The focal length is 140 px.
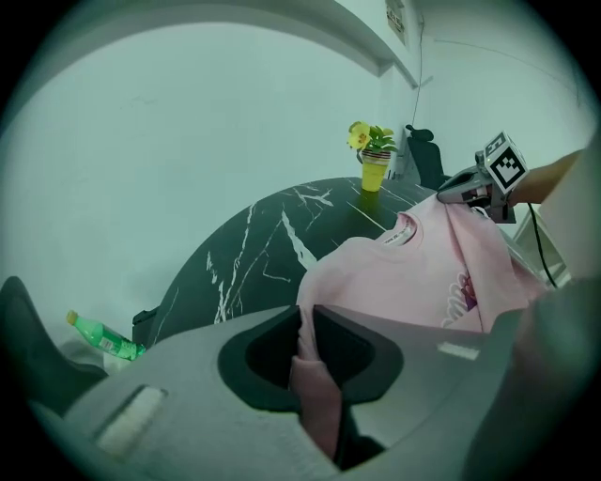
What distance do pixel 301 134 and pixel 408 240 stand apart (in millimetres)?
623

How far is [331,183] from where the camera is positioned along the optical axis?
382mm

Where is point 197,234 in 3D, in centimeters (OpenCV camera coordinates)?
(-39.9, -0.9, 46.5)

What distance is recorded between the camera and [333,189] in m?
0.348

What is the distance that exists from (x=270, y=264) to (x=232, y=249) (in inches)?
2.75

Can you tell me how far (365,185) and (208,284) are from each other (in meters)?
0.387

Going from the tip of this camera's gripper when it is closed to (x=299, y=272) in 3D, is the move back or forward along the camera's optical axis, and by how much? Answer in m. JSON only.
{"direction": "forward", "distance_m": 0.054}

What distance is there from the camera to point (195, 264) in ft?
0.573

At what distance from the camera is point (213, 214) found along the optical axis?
0.479 metres

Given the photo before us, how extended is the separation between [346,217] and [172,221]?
543mm

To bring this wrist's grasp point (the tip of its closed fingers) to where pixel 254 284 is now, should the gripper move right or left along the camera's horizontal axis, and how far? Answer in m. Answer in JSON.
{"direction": "left", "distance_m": 0.064}

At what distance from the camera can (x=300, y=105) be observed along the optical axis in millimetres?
479

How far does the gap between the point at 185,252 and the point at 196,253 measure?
39.2 cm

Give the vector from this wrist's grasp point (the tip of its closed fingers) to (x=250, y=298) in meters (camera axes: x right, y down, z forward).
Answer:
(-0.065, 0.013, 0.030)

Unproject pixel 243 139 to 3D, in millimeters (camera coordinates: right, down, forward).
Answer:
(-211, -346, 424)

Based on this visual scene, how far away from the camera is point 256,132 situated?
0.441 metres

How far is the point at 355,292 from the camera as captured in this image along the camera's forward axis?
13.7 centimetres

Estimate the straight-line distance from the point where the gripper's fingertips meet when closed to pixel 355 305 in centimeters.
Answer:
5.1

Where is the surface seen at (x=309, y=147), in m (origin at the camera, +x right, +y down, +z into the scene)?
(0.031, -0.433, 0.618)

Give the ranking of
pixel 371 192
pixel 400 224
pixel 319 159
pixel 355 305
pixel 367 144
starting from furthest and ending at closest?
pixel 319 159
pixel 371 192
pixel 367 144
pixel 400 224
pixel 355 305

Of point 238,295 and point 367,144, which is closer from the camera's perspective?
point 238,295

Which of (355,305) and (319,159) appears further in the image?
(319,159)

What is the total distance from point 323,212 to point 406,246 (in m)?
0.152

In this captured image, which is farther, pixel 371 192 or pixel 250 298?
pixel 371 192

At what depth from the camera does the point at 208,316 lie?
0.122 metres

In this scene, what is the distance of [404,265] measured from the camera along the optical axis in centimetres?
15.1

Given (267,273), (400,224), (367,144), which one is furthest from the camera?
(367,144)
